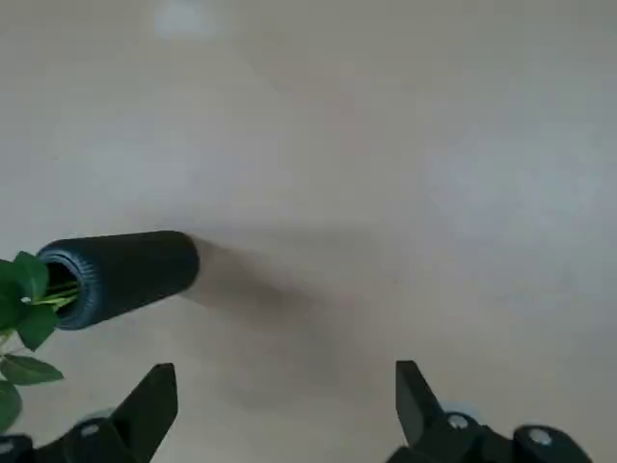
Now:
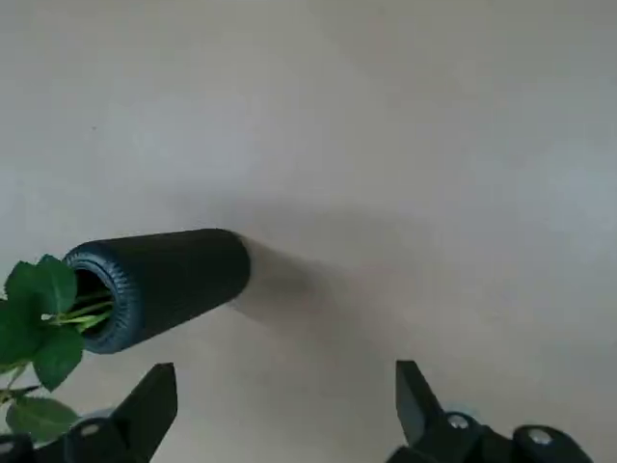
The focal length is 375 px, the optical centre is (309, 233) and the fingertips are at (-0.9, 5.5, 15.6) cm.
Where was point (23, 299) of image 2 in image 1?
[5, 283]
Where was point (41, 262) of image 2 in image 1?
[17, 258]
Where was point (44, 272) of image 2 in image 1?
[21, 266]
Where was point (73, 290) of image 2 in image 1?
[46, 279]
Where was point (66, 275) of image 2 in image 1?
[39, 267]
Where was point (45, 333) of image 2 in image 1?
[25, 308]
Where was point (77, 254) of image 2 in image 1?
[47, 250]
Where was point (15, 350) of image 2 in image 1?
[1, 322]
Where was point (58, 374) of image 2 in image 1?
[37, 339]
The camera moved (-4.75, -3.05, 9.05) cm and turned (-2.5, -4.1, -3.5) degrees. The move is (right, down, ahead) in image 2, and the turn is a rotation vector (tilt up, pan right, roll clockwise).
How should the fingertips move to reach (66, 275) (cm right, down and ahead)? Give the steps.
Same point in image 1: (39, 267)
Lens distortion: small
Without the rotation = (39, 267) rotated by (2.5, 4.1, 3.5) degrees = (77, 234)
Shift in y = 234 - 275 = -41 px
Pixels from centre = 234 - 233 = 1 px
Depth = (focal length × move down - pixels from centre × move ahead) / shift = (375 × (-3.05) - 1 × 9.05) / (-41) = (-1143.75 - 9.05) / (-41) = -1152.8 / (-41) = 28.1 cm
Right of the camera ≈ -18.5 cm
Down from the camera ≈ 3.2 cm
Offset = (right, down, depth) - fingertips = (-18.5, 3.2, 28.1) - (-0.9, 5.5, 15.6) = (-17.6, -2.3, 12.5) cm
Between the fingers? no
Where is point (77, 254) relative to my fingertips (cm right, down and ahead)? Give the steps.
Same point in image 1: (47, 250)
Lens distortion: small
Without the rotation = (47, 250) rotated by (2.5, 4.1, 3.5) degrees = (85, 219)
Shift in y = 219 - 254 = -35 px
Pixels from centre = 219 - 233 = -14 px
Depth = (focal length × move down - pixels from centre × move ahead) / shift = (375 × (-3.05) - (-14) × 9.05) / (-35) = (-1143.75 - (-126.7)) / (-35) = -1017.05 / (-35) = 29.1 cm
Right of the camera ≈ -18.2 cm
Down from the camera ≈ 1.6 cm
Offset = (right, down, depth) - fingertips = (-18.2, 1.6, 29.1) - (-0.9, 5.5, 15.6) = (-17.3, -3.9, 13.5) cm
Between the fingers? no
